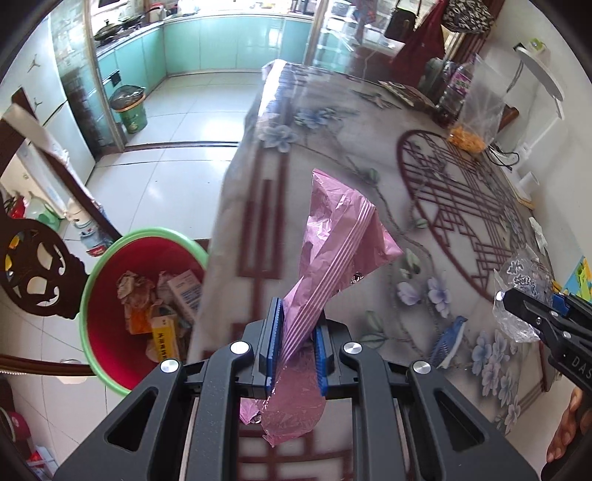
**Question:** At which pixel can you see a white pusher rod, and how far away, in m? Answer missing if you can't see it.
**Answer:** missing

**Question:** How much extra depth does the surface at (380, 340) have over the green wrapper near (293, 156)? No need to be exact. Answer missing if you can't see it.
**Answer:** missing

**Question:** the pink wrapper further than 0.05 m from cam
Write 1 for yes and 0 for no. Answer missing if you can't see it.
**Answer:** 1

